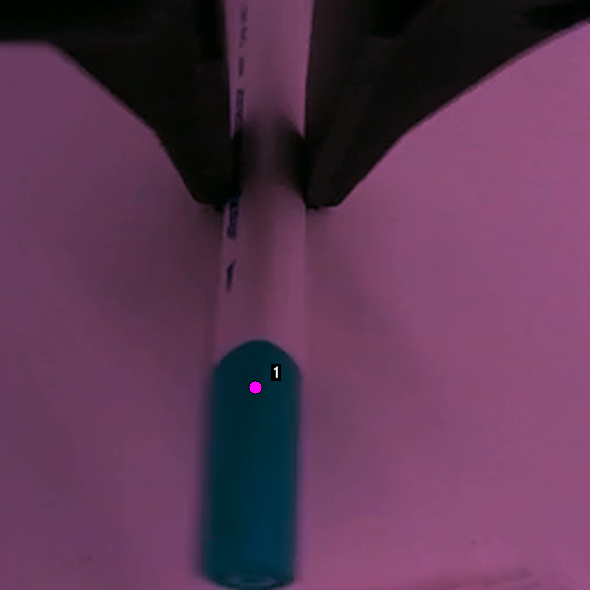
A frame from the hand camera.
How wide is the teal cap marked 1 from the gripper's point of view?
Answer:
1.2cm.
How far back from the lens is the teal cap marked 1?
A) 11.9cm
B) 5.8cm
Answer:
A
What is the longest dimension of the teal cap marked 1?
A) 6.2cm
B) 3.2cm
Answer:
B
